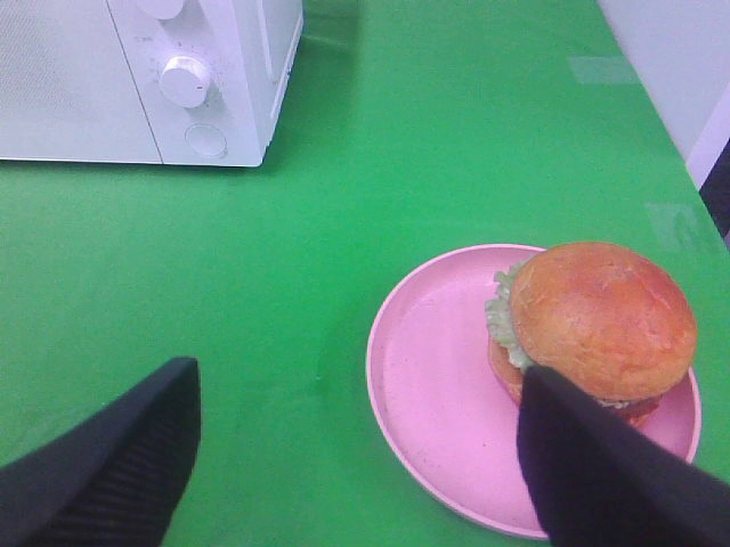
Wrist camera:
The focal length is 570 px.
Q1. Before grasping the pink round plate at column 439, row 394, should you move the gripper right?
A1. Yes

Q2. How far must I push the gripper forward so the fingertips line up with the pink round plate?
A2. The axial distance from the jaws to the pink round plate is 0.212 m.

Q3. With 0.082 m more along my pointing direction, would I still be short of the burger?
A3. Yes

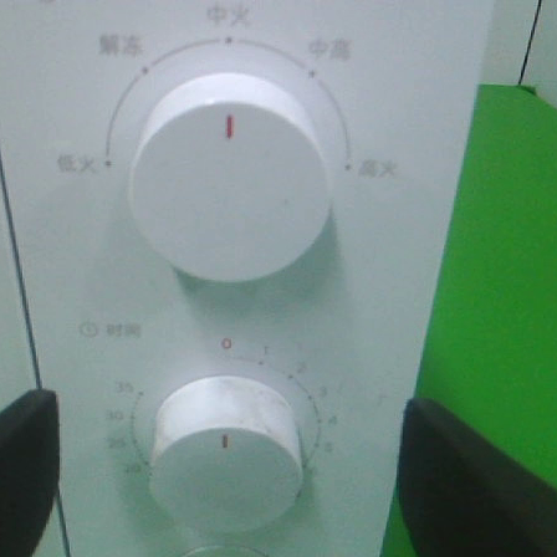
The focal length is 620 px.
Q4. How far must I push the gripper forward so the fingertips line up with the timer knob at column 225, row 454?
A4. The axial distance from the jaws to the timer knob at column 225, row 454 is 0.017 m.

